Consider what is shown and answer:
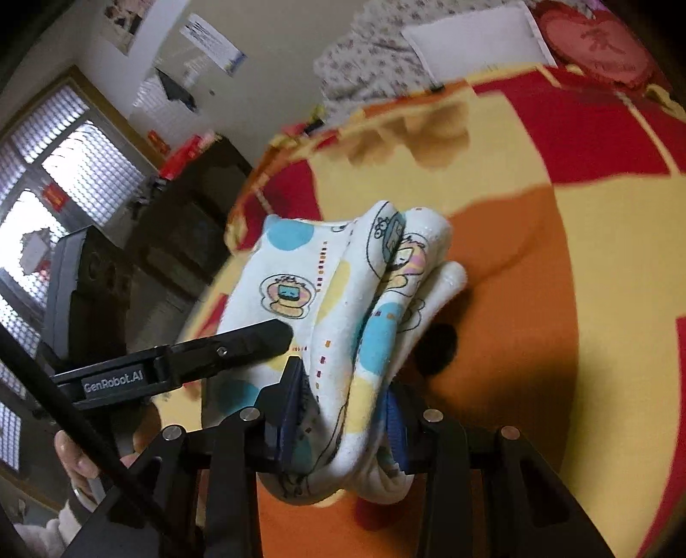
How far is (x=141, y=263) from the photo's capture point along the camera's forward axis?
5.302ft

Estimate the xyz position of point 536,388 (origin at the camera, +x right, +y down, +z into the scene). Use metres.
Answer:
(0.094, 0.044, 0.094)

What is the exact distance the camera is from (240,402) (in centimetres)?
11.7

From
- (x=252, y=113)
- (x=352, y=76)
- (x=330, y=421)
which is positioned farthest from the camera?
(x=252, y=113)

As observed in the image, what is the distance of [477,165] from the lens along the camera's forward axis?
0.17 metres

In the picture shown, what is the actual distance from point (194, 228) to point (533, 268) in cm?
219.0

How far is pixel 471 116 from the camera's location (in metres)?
0.17

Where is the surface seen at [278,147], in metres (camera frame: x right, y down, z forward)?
(-0.174, -0.424, 0.665)

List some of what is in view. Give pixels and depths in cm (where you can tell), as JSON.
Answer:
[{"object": "dark cabinet", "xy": [189, 241]}, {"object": "bed cover", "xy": [536, 279], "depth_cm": 12.0}]

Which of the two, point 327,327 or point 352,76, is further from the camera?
point 352,76

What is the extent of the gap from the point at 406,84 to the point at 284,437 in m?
0.84

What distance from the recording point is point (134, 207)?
1158 millimetres

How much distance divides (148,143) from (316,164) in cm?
228.8

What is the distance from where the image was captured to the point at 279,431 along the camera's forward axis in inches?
2.88

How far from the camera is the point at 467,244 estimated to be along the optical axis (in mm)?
161

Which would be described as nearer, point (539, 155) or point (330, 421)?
point (330, 421)

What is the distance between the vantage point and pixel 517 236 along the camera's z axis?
0.453 ft

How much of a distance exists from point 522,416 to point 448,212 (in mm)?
151
